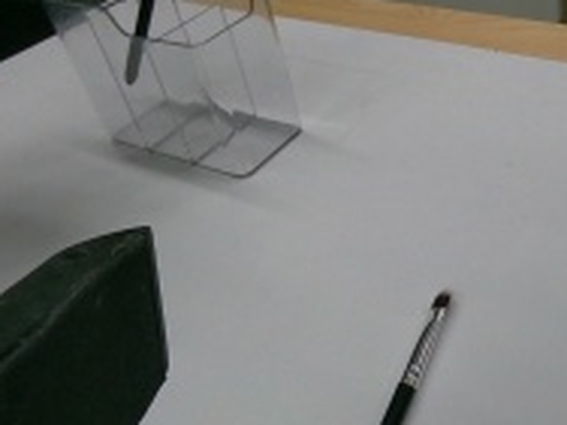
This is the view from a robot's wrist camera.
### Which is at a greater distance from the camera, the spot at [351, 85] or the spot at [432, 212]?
the spot at [351, 85]

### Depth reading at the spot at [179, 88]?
approx. 37.4cm

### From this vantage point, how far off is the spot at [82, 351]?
approx. 7.4cm

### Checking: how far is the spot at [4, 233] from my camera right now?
approx. 41.1cm

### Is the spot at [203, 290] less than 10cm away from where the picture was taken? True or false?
false

